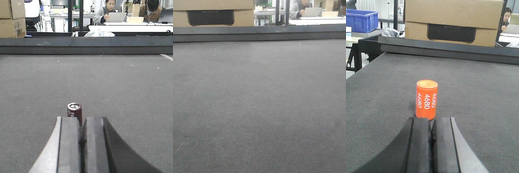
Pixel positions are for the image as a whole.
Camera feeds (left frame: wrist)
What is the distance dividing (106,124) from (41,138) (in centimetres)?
27.8

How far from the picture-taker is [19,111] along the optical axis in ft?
1.431

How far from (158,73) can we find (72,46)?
0.409 meters

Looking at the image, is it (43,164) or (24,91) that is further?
(24,91)

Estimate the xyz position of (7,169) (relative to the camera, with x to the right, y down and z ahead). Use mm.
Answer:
(-120, 125, 290)

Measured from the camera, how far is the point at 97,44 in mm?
886

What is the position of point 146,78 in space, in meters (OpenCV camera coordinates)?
(0.198, -0.026, 0.631)

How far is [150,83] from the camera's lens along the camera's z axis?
0.598 m

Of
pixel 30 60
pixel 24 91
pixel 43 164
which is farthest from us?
pixel 30 60

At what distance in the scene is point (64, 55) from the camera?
35.06 inches

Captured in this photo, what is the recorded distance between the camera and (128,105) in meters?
0.470

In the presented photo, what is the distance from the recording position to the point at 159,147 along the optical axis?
340 mm

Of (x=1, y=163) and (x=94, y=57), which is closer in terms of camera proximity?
(x=1, y=163)

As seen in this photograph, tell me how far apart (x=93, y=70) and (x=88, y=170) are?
2.063 ft

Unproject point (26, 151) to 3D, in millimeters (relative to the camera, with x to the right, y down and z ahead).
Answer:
(-101, 111, 323)

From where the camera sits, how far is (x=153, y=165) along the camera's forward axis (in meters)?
0.326

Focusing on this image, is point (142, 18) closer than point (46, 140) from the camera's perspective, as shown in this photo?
No

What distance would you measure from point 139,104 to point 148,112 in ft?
0.120

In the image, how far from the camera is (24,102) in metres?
0.477

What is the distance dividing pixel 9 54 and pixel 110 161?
91.4cm

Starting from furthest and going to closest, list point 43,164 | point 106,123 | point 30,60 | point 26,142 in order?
point 30,60, point 26,142, point 106,123, point 43,164

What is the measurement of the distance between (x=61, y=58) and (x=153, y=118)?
0.526 metres

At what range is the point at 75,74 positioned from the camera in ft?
2.159
